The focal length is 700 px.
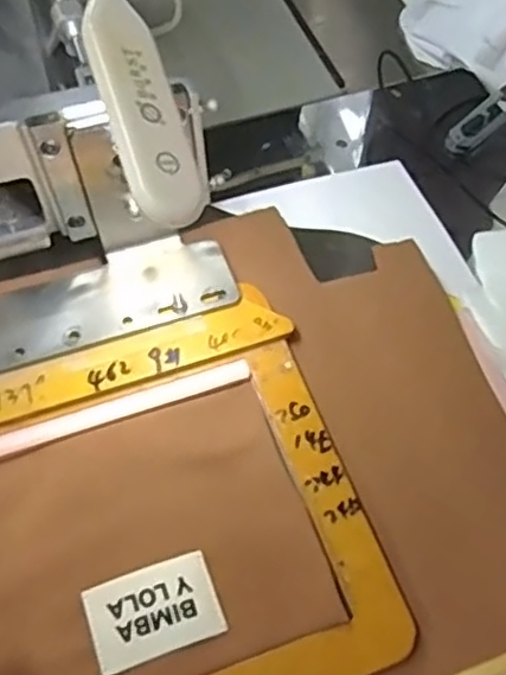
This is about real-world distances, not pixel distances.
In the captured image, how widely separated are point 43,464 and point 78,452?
0.061 feet

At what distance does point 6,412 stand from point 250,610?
0.16 m

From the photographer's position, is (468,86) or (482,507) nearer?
(482,507)

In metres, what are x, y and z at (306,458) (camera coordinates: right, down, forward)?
(0.028, 0.063, 0.356)

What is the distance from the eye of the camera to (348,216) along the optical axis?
0.45 meters

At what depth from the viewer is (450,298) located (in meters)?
0.41

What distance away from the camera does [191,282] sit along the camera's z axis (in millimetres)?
440

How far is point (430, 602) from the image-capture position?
32.1 cm

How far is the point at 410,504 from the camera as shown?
34.9cm

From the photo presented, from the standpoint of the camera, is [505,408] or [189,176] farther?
[505,408]

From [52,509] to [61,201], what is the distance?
16.2cm

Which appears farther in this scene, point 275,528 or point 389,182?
point 389,182

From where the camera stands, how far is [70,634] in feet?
1.03

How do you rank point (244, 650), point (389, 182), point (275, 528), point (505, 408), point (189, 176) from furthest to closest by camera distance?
1. point (389, 182)
2. point (505, 408)
3. point (275, 528)
4. point (244, 650)
5. point (189, 176)

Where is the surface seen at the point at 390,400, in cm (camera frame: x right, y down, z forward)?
(7.6, 3.5, 38.0)

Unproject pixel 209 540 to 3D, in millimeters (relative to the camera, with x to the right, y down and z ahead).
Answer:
(-22, 99, 336)

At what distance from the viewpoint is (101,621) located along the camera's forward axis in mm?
317

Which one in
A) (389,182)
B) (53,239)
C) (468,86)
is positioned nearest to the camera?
(53,239)

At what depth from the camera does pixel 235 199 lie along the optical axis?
46.7 cm

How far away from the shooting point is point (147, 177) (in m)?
0.27

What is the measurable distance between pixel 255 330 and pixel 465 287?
5.16 inches

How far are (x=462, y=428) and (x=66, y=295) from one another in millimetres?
244

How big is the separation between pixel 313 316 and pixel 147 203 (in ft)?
0.55
